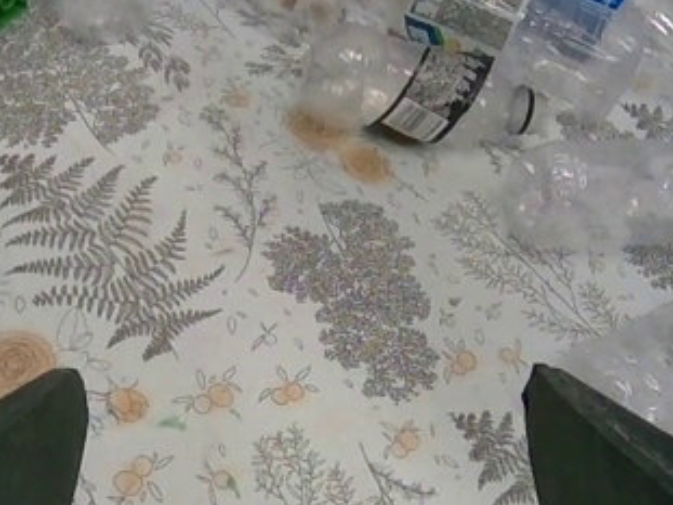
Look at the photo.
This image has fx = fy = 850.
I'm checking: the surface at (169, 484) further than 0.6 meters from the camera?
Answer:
no
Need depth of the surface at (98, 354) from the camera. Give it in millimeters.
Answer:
409 millimeters
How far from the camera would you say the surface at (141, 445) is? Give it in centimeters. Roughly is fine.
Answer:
39 centimeters
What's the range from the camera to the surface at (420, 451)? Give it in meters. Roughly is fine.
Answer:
0.41 meters
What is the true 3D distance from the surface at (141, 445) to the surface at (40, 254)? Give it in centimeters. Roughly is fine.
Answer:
12 centimeters
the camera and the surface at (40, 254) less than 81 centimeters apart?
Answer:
yes
